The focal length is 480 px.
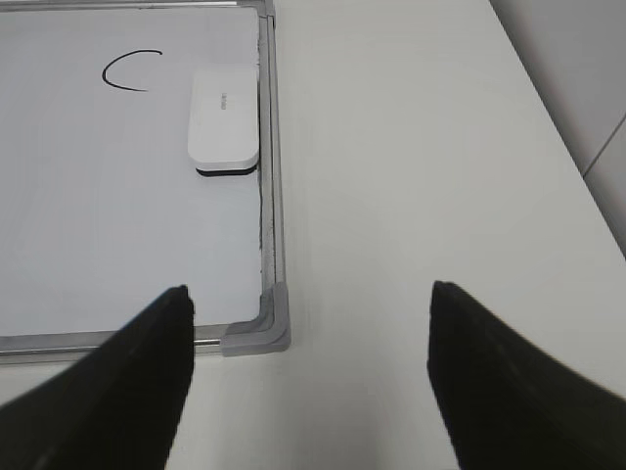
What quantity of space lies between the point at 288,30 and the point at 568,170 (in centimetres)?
35.1

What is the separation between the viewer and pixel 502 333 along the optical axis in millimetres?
94

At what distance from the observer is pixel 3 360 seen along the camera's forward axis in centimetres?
33.4

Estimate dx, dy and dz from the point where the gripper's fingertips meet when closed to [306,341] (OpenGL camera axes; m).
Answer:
(-0.005, -0.065, -0.229)

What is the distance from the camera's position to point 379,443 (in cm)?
31.0

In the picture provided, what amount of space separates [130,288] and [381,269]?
0.20 meters

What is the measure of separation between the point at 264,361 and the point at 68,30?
465 millimetres

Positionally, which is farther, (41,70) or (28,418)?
(41,70)

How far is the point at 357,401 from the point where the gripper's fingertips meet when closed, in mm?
229

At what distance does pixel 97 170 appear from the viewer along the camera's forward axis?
17.17 inches

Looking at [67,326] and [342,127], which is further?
[342,127]

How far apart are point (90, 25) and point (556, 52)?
529 millimetres

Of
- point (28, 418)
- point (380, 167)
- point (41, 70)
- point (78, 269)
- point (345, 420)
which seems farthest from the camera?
point (41, 70)

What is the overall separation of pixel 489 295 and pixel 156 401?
32.8 centimetres

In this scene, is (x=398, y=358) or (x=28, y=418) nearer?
(x=28, y=418)

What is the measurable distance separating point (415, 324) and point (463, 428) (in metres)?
0.26

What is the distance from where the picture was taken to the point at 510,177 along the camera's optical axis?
1.471 ft

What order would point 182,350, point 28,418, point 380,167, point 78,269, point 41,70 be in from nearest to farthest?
point 28,418 → point 182,350 → point 78,269 → point 380,167 → point 41,70

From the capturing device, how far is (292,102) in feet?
1.66

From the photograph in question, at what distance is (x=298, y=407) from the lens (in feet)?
1.06

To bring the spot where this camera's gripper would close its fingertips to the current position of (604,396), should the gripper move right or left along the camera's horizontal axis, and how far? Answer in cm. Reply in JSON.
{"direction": "right", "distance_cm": 4.6}

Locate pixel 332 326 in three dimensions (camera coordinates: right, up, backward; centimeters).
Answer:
(1.3, -8.1, -35.7)

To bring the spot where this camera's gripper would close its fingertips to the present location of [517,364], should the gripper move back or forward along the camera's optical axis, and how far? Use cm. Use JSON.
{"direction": "back", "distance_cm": 3.8}

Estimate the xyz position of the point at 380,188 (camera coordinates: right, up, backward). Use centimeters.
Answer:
(5.9, 2.6, -43.7)

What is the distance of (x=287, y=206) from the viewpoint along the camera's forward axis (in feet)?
1.39

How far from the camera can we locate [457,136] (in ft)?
1.57

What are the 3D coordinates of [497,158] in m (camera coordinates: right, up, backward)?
(0.175, 0.057, -0.463)
